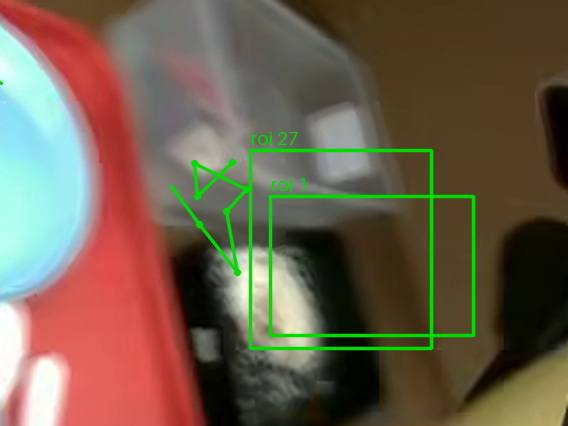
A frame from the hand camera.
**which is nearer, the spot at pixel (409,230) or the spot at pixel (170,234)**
The spot at pixel (170,234)

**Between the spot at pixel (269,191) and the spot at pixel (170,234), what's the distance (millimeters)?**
84 millimeters

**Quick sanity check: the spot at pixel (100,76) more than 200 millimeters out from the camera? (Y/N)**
Y

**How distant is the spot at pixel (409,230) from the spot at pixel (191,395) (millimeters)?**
598 millimeters

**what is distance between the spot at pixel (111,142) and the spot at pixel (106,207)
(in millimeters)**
53 millimeters

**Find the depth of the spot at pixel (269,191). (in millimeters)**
490 millimeters

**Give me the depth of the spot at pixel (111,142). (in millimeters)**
466 millimeters

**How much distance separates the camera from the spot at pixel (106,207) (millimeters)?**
443 millimeters

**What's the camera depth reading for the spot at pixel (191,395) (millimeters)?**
440 millimeters

